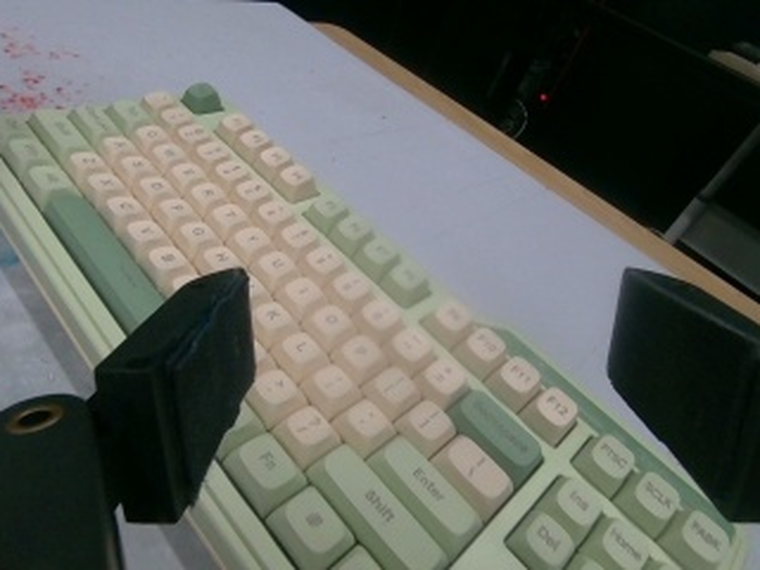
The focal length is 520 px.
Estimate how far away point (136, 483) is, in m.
0.068
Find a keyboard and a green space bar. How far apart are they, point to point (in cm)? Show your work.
Keyboard: at (421, 454), depth ≈ 17.9 cm
Green space bar: at (124, 288), depth ≈ 19.5 cm
Difference in the image plane ≈ 12.6 cm
Depth difference = 19.5 - 17.9 = 1.6 cm
Total distance = sqrt(difference in the image plane^2 + depth difference^2) = sqrt(12.6^2 + 1.6^2) = 12.7 cm
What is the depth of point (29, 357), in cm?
19.4
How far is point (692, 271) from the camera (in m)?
0.436
